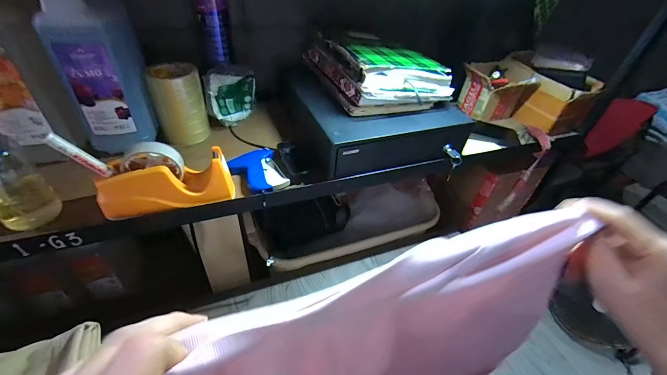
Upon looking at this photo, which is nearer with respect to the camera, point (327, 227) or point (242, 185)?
point (242, 185)

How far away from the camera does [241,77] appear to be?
2.211 ft

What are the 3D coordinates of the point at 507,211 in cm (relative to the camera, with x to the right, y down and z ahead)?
(53.2, 7.3, 92.0)

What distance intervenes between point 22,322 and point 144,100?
0.67m

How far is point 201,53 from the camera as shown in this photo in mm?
738

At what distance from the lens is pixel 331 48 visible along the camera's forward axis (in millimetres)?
652

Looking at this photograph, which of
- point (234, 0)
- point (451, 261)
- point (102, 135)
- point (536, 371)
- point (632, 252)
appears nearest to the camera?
point (451, 261)

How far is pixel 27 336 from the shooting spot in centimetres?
75.9

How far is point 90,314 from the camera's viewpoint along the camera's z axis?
0.85 m

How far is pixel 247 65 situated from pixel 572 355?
102.3 centimetres

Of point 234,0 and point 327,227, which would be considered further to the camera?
point 327,227

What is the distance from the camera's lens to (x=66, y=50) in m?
0.47

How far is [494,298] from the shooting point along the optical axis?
0.42m

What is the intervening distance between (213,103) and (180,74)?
3.27 inches

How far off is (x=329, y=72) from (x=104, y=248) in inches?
28.24

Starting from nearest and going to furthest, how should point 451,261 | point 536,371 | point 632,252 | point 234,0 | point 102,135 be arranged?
point 451,261
point 632,252
point 102,135
point 536,371
point 234,0

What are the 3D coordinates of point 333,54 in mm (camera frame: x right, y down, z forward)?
(1, -289, 654)

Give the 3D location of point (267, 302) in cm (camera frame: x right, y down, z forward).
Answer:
(-15.2, 26.2, 68.9)

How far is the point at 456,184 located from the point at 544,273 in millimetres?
562

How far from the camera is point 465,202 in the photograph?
0.91 metres

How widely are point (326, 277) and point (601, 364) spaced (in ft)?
2.02

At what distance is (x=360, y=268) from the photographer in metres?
0.78

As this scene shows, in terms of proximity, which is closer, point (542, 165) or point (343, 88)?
point (343, 88)
